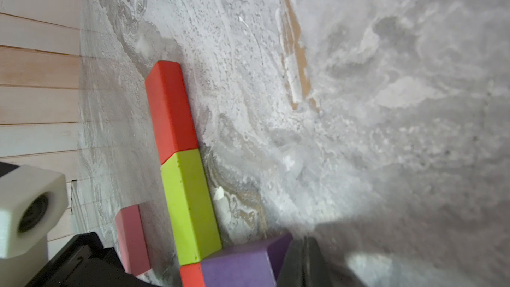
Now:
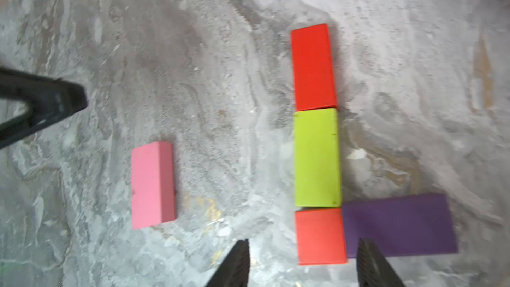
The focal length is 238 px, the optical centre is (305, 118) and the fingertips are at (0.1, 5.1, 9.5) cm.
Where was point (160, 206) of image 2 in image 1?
[129, 262]
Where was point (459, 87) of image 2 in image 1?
[276, 78]
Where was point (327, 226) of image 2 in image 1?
[196, 284]
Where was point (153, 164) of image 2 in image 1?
[121, 228]
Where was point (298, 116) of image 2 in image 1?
[163, 170]
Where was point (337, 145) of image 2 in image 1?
[188, 191]
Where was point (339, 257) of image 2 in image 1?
out of view
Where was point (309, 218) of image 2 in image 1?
[186, 276]
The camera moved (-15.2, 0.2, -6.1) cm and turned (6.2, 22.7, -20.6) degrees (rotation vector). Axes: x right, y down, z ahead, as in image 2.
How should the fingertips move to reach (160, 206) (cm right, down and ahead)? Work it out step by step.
In image 1: (129, 262)
Lens distortion: small
With the camera's turn undone = (129, 262) rotated by (-6.2, -22.7, 20.6) degrees = (-227, 260)
Shift in x = -227 - 160 = -387 px
Pixels from centre = -227 - 305 = -532 px
Depth = (focal length * move right - pixels from centre * move ahead) / shift = (238 * (-15.2) - (-532) * (-6.1)) / (-387) = (-3617.6 - 3245.2) / (-387) = -6862.8 / (-387) = 17.7 cm
Right of the camera: about -10.7 cm
Down from the camera: about 6.1 cm
From the fingertips = (right, down, depth) - fingertips = (-10.7, 6.1, 17.7) - (0.1, 5.1, 9.5) = (-10.8, 1.0, 8.2) cm
If I closed now, would that point be between the fingertips? no
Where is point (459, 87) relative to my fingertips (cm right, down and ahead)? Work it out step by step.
In image 1: (276, 78)
Lens distortion: small
With the camera's turn undone = (276, 78) rotated by (-6.2, -22.7, 20.6) degrees = (187, 74)
Shift in x = 187 - 459 = -272 px
Pixels from centre = 187 - 305 = -118 px
Depth = (focal length * move right - pixels from centre * move ahead) / shift = (238 * (-15.2) - (-118) * (-6.1)) / (-272) = (-3617.6 - 719.8) / (-272) = -4337.4 / (-272) = 15.9 cm
Right of the camera: about 10.3 cm
Down from the camera: about -1.9 cm
From the fingertips = (right, down, depth) - fingertips = (10.3, -1.9, 15.9) - (0.1, 5.1, 9.5) = (10.2, -7.0, 6.4) cm
If I closed now, would that point be between the fingertips? no
